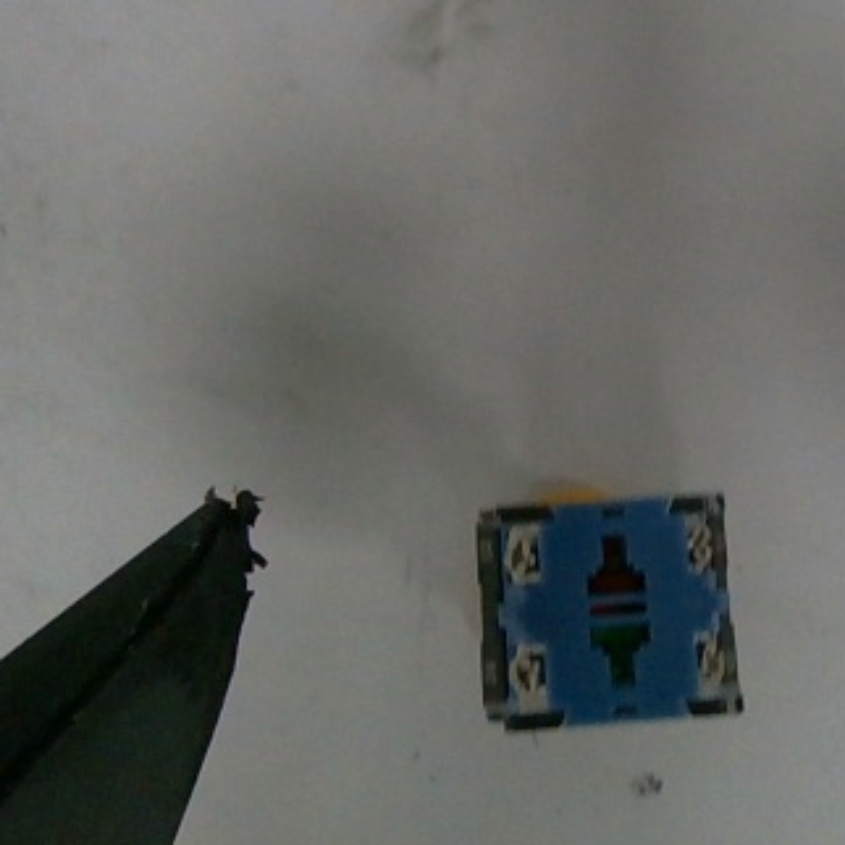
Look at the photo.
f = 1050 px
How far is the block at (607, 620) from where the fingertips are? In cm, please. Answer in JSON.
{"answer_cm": 4.4}

